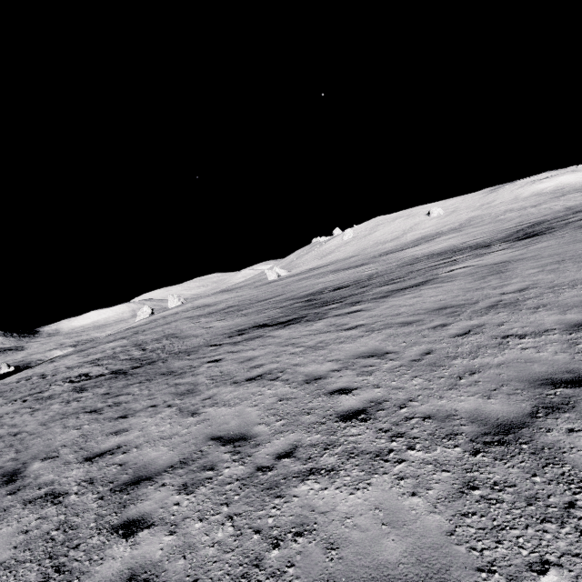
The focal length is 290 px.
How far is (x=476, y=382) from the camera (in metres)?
5.11

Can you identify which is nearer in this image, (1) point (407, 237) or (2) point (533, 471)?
(2) point (533, 471)

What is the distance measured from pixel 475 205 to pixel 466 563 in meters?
82.2

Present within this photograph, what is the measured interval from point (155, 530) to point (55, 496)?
2.96m

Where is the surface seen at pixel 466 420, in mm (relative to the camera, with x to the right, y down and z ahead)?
(2540, 1880, 4223)

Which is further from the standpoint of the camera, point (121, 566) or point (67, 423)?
point (67, 423)

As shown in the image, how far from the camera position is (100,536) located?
13.1 ft

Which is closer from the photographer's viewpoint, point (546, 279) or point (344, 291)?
point (546, 279)

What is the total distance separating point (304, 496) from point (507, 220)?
50386 millimetres

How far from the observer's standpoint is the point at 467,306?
945cm

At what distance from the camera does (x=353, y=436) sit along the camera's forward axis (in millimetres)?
4594

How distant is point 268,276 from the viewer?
71.8m

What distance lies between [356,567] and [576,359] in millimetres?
4962

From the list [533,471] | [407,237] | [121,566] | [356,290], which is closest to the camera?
[533,471]

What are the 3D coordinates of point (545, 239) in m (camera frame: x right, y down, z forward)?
(15.93, -3.22, 18.23)

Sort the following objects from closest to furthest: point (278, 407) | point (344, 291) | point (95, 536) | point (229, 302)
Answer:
point (95, 536) → point (278, 407) → point (344, 291) → point (229, 302)

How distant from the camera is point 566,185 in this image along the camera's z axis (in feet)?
190

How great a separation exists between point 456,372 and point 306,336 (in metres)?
6.63

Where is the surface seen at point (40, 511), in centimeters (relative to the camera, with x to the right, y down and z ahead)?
(-428, 377, 497)

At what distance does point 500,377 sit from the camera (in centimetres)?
502

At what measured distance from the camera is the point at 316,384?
6941mm

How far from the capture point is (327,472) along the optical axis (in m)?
4.00

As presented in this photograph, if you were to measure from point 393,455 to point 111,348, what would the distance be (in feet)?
101
